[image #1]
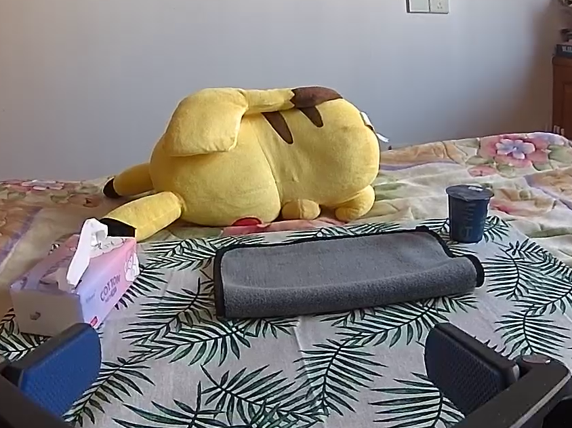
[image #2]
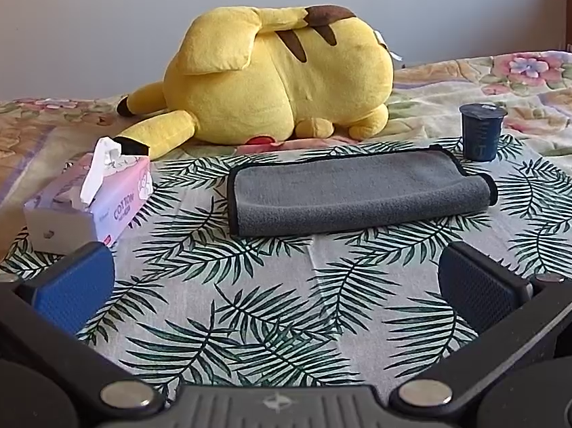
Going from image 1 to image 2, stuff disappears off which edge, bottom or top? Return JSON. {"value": "top"}
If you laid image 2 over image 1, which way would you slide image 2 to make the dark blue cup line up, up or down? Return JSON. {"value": "down"}
